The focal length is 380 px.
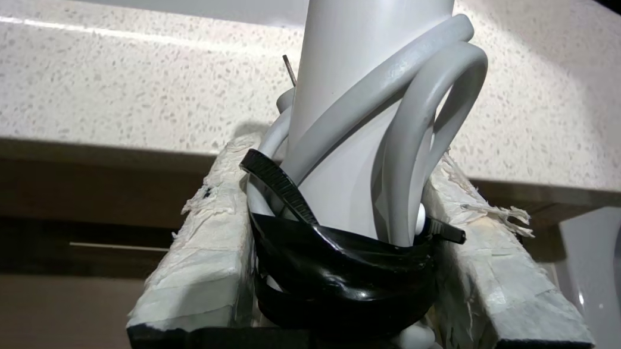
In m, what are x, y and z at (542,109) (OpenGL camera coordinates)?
(0.212, 0.060, -0.353)

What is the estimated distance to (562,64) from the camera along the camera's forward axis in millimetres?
382

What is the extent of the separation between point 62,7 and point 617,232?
2.666 ft

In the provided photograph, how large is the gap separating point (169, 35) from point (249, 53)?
0.206 feet

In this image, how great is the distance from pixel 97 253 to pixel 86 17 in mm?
529

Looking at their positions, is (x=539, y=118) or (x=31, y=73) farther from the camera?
(x=539, y=118)

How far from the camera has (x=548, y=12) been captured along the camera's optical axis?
0.410 meters

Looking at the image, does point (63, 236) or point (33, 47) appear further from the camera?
point (63, 236)

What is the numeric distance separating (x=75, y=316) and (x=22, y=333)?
0.087 metres

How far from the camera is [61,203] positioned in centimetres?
44.4

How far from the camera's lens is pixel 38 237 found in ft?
2.426

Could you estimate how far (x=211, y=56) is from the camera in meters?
0.297

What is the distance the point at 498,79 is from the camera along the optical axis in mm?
354

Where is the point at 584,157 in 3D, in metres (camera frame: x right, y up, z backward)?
(0.242, 0.015, -0.340)

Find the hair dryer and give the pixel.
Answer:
(380, 31)

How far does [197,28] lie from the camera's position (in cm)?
30.3

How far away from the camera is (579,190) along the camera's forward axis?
33.4cm

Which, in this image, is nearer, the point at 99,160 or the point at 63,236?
the point at 99,160
